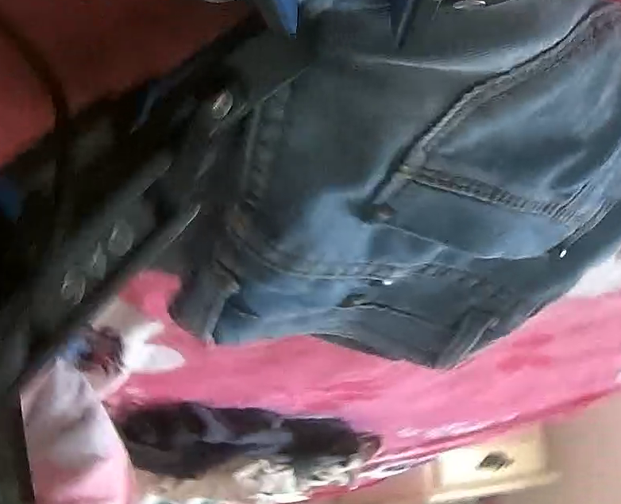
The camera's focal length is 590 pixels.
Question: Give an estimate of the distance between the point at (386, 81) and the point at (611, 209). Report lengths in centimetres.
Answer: approx. 14.0 centimeters

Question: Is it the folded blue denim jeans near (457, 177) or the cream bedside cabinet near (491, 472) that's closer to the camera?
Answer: the folded blue denim jeans

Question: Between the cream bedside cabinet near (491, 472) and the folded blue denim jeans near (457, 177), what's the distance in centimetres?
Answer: approx. 155.5 centimeters

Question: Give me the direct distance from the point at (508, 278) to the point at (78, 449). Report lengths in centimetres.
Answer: approx. 32.8 centimeters

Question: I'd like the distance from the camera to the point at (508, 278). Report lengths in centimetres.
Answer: approx. 29.0 centimeters

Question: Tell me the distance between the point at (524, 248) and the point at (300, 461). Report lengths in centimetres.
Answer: approx. 53.4 centimeters

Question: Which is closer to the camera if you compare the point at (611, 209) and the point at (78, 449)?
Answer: the point at (611, 209)

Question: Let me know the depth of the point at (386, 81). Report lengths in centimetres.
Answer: approx. 17.1 centimeters

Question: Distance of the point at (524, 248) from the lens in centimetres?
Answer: approx. 24.8 centimeters

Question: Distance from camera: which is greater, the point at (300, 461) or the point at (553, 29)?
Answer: the point at (300, 461)

